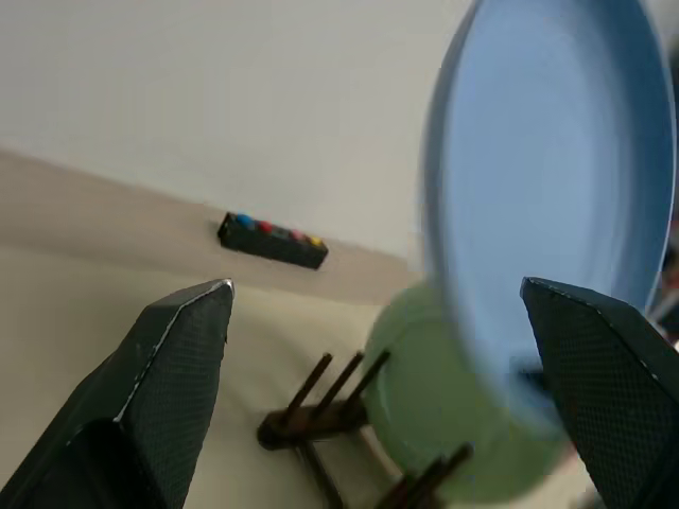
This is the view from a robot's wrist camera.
[request] How far is the spot at pixel (274, 427) from me, looking through this camera? Measure in millimetres. No need to be exact.
[reply] 339
[request] I want to know how far the spot at pixel (627, 463) is from the spot at pixel (558, 225). Measure in millimetres. No need to be exact.
[reply] 175
[request] Which of the spot at pixel (407, 328) and the spot at pixel (627, 463) is at the front, depth-wise?
[reply] spot at pixel (627, 463)
[request] Order the spot at pixel (495, 484) and the spot at pixel (558, 225) by distance to the camera: which is closest?
[reply] spot at pixel (558, 225)
[request] distance the spot at pixel (592, 267) and the spot at pixel (274, 427)
Measure in millimetres. No need to be exact.
[reply] 260
[request] In terms of depth, which comes first from the camera: the spot at pixel (592, 267) or the spot at pixel (178, 382)?
[reply] spot at pixel (178, 382)
[request] distance the spot at pixel (178, 382) and the spot at pixel (407, 328)
Measure in millimetres. No need to be exact.
[reply] 317
